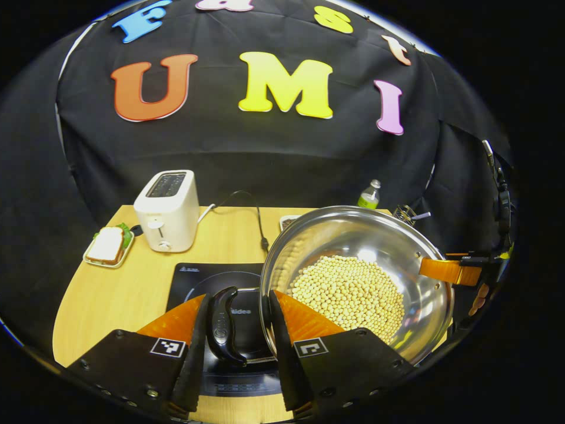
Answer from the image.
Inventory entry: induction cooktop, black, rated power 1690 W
Operator: whether pixel (361,189) is farther from the viewer than the sandwich plate at pixel (106,247)
(yes/no)
Robot: Yes
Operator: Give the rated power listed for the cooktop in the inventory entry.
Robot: The cooktop's listed rated power is 1690 W.
Operator: Please tell me whether the pot at pixel (358,276) or pixel (382,172) is farther from the camera.
Robot: Pixel (382,172)
Operator: Which is farther away in this picture, pixel (265,147) or the desk at pixel (117,294)?
Robot: Pixel (265,147)
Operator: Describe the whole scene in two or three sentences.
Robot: A two-fingered gripper with orange fingertips reaches over a light wooden table, where a large shiny metal pan holds many pale, bean-like pieces. A black cooktop, a white toaster, a plate with bread and something green, and a small bottle are also on the table. Behind it hangs a black cloth with colorful letters on it.
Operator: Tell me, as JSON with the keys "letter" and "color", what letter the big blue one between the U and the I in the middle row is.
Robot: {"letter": "M", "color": "yellow, not blue"}
Operator: Compute the depth of the white toaster at pixel (167,209) in camera coordinates. (Unit: cm)
Robot: ~32.8 cm
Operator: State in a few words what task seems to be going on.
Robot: Handling a metal pan of beans
